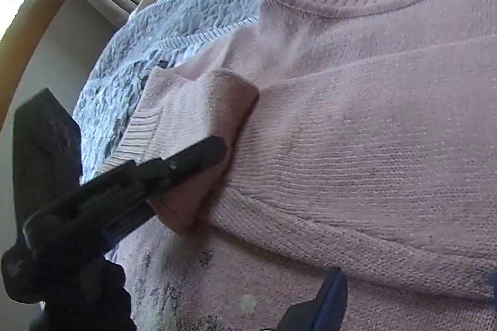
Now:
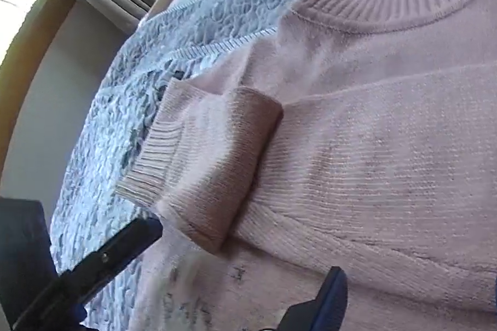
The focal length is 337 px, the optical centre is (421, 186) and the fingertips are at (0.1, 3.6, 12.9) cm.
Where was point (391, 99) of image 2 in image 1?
[363, 79]
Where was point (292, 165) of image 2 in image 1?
[262, 147]
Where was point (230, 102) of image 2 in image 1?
[207, 84]
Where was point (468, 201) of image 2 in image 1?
[436, 180]
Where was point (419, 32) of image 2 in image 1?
[395, 15]
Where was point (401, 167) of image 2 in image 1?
[368, 146]
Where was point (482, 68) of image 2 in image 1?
[456, 46]
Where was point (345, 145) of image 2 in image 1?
[315, 126]
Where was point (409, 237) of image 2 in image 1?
[373, 218]
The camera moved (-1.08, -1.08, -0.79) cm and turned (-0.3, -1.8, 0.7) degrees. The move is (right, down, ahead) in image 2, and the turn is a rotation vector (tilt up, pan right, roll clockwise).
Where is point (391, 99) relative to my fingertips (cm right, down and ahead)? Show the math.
Match in image 1: (363, 79)
Lens distortion: too large to triangulate
Depth by eye ≈ 19.5 cm
Right of the camera ≈ -1.8 cm
Down from the camera ≈ -5.2 cm
From the fingertips = (right, down, depth) − fingertips = (-1.8, -5.2, 19.5) − (0.1, 3.6, 12.9) = (-1.9, -8.8, 6.6) cm
Between the fingers? no
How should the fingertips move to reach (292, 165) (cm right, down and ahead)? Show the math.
Match in image 1: (262, 147)
Lens distortion: too large to triangulate
Depth by eye ≈ 20.9 cm
Right of the camera ≈ -8.5 cm
Down from the camera ≈ -1.4 cm
From the fingertips = (right, down, depth) − fingertips = (-8.5, -1.4, 20.9) − (0.1, 3.6, 12.9) = (-8.6, -5.0, 8.0) cm
Between the fingers? no
